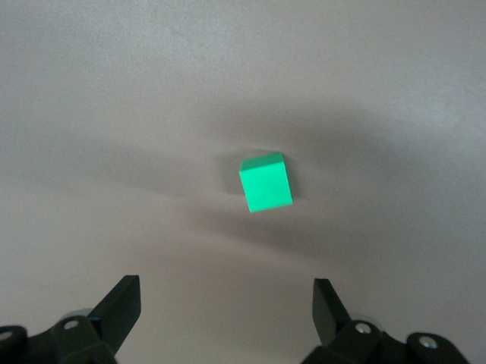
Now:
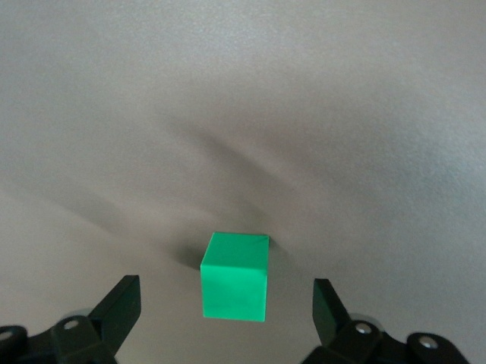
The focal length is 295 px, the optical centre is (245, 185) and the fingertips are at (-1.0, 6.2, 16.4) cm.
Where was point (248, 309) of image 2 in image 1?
[279, 195]
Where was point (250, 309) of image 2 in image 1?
[280, 195]
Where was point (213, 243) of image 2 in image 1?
[243, 163]
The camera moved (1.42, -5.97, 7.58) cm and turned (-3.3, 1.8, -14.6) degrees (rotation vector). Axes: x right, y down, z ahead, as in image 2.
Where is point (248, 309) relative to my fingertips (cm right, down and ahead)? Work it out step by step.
Same point in image 1: (279, 195)
Lens distortion: small
Without the rotation = (279, 195) rotated by (3.3, -1.8, 14.6) degrees = (268, 185)
Parallax in y = 185 - 309 = -124 px
Pixels from centre = 185 - 185 = 0 px
Depth = (focal length × move down - pixels from centre × move ahead) / parallax = (295 × (-5.97) - 0 × 7.58) / (-124) = (-1761.15 - 0) / (-124) = -1761.15 / (-124) = 14.2 cm
Right of the camera = (x - centre x) × depth / focal length = (248 - 245) × 14.2 / 295 = 0.1 cm
Down from the camera = (y - centre y) × depth / focal length = (309 - 185) × 14.2 / 295 = 6.0 cm
From the fingertips = (right, down, depth) - fingertips = (0.1, 6.0, 14.2) - (-1.0, 6.2, 16.4) = (1.1, -0.2, -2.2) cm
Would the fingertips close on that exact spot? yes
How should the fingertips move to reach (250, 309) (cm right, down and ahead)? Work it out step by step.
Same point in image 1: (280, 195)
Lens distortion: small
Without the rotation = (280, 195) rotated by (3.3, -1.8, 14.6) degrees = (269, 185)
Parallax in y = 185 - 309 = -124 px
Pixels from centre = 185 - 185 = 0 px
Depth = (focal length × move down - pixels from centre × move ahead) / parallax = (295 × (-5.97) - 0 × 7.58) / (-124) = (-1761.15 - 0) / (-124) = -1761.15 / (-124) = 14.2 cm
Right of the camera = (x - centre x) × depth / focal length = (250 - 245) × 14.2 / 295 = 0.2 cm
Down from the camera = (y - centre y) × depth / focal length = (309 - 185) × 14.2 / 295 = 6.0 cm
From the fingertips = (right, down, depth) - fingertips = (0.2, 6.0, 14.2) - (-1.0, 6.2, 16.4) = (1.2, -0.2, -2.2) cm
Would the fingertips close on that exact spot? yes
